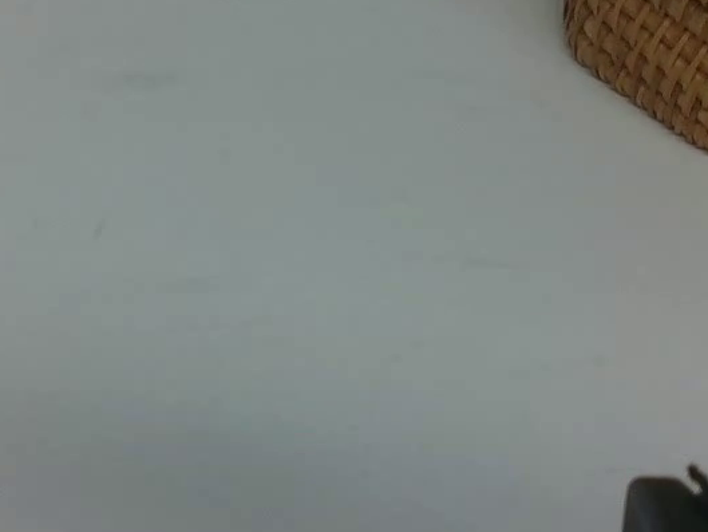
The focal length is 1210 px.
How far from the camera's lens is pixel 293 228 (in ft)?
0.926

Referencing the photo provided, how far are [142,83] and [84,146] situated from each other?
2.9 cm

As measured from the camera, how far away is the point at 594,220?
300mm

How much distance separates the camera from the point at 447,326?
10.54 inches

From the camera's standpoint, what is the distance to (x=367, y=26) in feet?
1.129

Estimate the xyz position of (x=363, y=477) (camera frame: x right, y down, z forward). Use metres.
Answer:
(0.002, 0.041, 0.237)

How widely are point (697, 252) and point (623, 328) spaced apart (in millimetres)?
36

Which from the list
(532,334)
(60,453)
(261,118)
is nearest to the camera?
(60,453)

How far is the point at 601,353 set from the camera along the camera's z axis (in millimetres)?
269

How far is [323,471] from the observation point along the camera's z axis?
236mm

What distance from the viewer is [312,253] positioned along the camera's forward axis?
27.8 cm

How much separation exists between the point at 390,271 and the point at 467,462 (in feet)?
0.175

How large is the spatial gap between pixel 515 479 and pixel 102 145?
0.128 meters

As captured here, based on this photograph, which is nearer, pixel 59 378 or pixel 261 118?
pixel 59 378

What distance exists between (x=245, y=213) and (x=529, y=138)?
83 millimetres

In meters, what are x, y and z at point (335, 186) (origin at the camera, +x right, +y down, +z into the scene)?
(-0.005, -0.019, 0.295)

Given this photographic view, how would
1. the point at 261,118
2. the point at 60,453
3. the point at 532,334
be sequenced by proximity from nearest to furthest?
the point at 60,453 → the point at 532,334 → the point at 261,118

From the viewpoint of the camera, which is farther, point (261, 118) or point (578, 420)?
point (261, 118)

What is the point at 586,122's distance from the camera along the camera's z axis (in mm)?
328

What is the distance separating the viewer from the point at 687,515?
0.103 m

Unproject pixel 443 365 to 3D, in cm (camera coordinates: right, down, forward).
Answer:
(1.9, 2.1, 26.0)

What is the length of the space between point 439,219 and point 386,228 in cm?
1.4
